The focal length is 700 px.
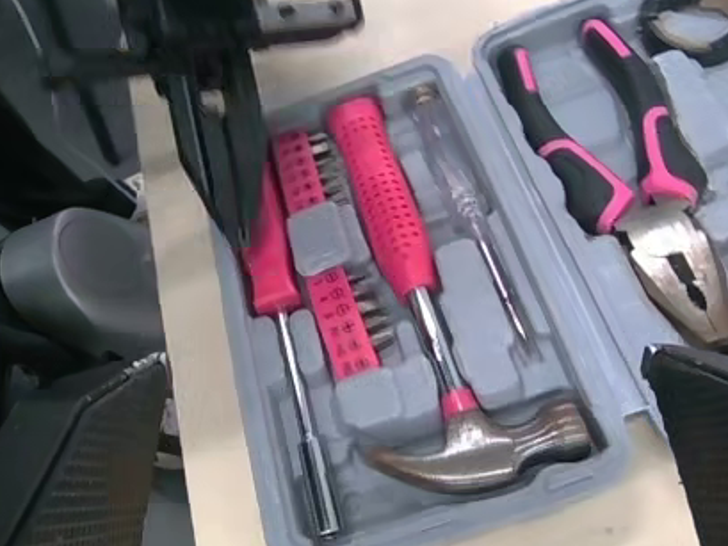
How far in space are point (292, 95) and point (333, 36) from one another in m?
0.076

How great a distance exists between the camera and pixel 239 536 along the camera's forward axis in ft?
0.784

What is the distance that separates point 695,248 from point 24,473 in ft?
0.754

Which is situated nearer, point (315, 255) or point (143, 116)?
point (315, 255)

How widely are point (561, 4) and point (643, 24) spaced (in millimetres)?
35

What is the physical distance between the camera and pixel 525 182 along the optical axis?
27.0 centimetres

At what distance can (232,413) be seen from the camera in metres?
0.266

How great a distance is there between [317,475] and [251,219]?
3.92 inches

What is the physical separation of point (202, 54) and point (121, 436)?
202mm

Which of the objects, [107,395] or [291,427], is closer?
[107,395]

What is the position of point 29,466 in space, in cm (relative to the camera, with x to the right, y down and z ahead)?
(-3.2, 1.8, 6.4)

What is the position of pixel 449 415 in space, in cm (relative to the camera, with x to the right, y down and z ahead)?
(2.8, 4.8, 23.2)

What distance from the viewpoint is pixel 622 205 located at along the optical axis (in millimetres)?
253

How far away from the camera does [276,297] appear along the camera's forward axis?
269mm

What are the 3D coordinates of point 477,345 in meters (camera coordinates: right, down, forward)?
(0.039, 0.026, 0.245)

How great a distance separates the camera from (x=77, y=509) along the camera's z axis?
0.068 m

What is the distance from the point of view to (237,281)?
277mm

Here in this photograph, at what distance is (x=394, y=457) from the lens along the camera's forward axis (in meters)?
0.228

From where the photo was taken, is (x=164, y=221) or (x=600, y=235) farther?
(x=164, y=221)

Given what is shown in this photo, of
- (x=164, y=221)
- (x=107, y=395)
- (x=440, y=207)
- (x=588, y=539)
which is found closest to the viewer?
(x=107, y=395)

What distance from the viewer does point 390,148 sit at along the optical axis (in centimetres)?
30.3

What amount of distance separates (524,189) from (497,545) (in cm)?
12.9

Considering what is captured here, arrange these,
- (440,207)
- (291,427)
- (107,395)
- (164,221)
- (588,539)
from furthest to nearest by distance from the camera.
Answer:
(164,221) → (440,207) → (291,427) → (588,539) → (107,395)
